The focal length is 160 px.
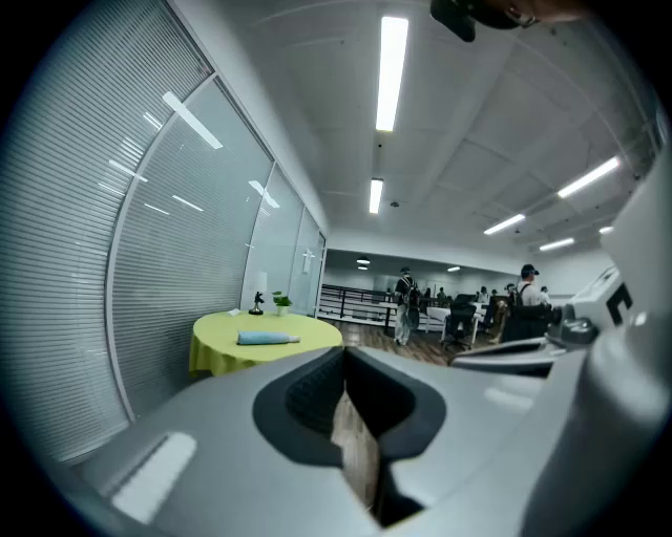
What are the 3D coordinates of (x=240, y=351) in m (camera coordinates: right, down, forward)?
(-0.451, 0.380, 0.602)

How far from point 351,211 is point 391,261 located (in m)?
2.049

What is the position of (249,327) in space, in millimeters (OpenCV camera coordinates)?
(-606, 396, 935)

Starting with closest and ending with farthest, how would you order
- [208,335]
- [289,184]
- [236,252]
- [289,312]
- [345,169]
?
[208,335]
[236,252]
[289,184]
[289,312]
[345,169]

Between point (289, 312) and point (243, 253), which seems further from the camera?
point (289, 312)

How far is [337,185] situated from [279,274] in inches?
110.52

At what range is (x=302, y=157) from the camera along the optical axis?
2.247 meters

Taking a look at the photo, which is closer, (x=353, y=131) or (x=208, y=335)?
(x=208, y=335)

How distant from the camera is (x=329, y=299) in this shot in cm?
482.6

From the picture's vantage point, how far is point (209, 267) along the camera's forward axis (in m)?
1.013

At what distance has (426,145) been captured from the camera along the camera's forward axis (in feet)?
7.437

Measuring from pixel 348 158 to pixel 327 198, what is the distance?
1380 millimetres

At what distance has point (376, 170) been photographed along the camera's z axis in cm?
320.6

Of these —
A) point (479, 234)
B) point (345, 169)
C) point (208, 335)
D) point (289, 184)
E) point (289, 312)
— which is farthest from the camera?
point (479, 234)

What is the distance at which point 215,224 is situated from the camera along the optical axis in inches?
39.80

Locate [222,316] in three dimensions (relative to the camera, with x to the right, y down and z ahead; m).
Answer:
(-0.910, 0.368, 1.027)

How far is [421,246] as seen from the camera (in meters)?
4.358

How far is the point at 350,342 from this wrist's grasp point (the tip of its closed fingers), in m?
3.173

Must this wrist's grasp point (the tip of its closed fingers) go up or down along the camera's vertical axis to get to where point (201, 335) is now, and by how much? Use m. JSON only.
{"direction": "down", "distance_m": 0.301}

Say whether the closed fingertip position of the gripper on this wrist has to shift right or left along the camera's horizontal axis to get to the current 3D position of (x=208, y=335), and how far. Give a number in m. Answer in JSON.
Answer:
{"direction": "left", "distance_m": 0.715}

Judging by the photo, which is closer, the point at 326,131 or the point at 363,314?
the point at 326,131

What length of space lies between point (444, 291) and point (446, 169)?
3.714 metres

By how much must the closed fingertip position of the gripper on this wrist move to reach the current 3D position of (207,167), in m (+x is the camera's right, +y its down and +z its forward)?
(-0.941, -0.765, 0.693)

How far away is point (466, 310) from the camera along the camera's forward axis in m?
2.602

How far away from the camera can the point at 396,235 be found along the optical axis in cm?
453.6

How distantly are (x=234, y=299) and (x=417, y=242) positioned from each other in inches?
181.92

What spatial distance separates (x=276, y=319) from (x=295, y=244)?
5.154 feet
